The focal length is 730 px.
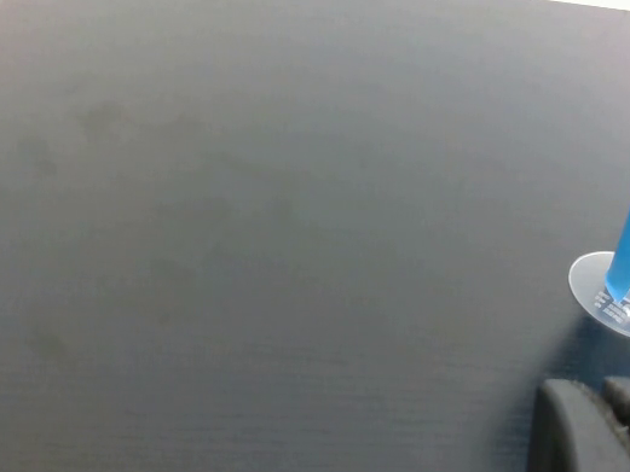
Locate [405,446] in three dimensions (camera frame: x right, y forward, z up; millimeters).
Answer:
(30, 243, -70)

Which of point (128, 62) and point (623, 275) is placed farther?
point (128, 62)

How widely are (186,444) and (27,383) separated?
59 millimetres

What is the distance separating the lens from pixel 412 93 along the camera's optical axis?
0.442 meters

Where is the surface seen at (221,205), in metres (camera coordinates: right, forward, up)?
(-0.042, 0.330, 0.014)

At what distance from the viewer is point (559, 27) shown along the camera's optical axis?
0.555 metres

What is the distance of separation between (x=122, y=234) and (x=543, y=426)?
230 millimetres

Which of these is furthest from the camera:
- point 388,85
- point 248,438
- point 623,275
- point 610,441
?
point 388,85

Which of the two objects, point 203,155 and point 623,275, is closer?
point 623,275

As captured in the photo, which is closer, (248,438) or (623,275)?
(248,438)

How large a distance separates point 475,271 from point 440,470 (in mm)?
105

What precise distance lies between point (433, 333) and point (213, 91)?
20.2 centimetres

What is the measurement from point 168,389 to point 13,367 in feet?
0.172

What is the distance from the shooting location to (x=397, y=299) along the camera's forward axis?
0.297m

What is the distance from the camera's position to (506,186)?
375 mm

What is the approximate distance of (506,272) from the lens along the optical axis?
321 mm

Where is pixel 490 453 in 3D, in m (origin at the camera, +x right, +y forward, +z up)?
(0.058, 0.245, -0.073)

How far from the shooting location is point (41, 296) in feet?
0.903

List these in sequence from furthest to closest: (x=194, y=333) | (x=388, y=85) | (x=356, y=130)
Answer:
(x=388, y=85), (x=356, y=130), (x=194, y=333)

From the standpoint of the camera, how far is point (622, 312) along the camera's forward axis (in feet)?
1.004

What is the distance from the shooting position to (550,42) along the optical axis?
53.1cm

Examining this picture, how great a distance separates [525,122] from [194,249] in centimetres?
22.6

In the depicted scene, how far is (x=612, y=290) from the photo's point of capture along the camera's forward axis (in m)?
0.311
